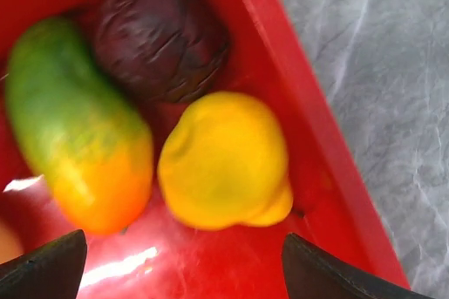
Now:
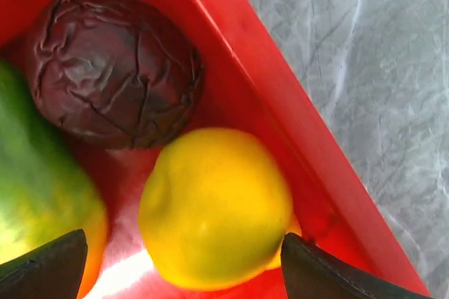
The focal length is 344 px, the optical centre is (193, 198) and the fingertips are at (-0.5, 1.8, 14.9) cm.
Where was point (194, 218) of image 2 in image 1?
[207, 165]
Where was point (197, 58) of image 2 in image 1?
[227, 35]
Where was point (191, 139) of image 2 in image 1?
[213, 96]
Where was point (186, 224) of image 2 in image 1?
[200, 169]
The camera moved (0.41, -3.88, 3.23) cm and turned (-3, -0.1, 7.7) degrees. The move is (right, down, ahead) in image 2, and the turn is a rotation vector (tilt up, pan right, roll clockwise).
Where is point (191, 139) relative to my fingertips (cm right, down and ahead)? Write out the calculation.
Same point in image 1: (213, 96)
Lens distortion: small
Without the rotation = (213, 96) rotated by (3, 0.1, -7.7) degrees = (199, 74)
Disparity in y = 74 - 139 = -65 px
Pixels from centre = 74 - 198 = -124 px
Depth = (focal length · move down - pixels from centre · move ahead) / disparity = (344 · (-3.88) - (-124) · 3.23) / (-65) = (-1334.72 - (-400.52)) / (-65) = -934.2 / (-65) = 14.4 cm
Right of the camera = (x - centre x) · depth / focal length = (191 - 193) · 14.4 / 344 = -0.1 cm
Down from the camera = (y - centre y) · depth / focal length = (139 - 198) · 14.4 / 344 = -2.5 cm
From the fingertips = (right, down, depth) - fingertips = (-0.1, -2.5, 14.4) - (-0.5, 1.8, 14.9) = (0.4, -4.3, -0.5) cm
Would the fingertips close on that exact spot? no
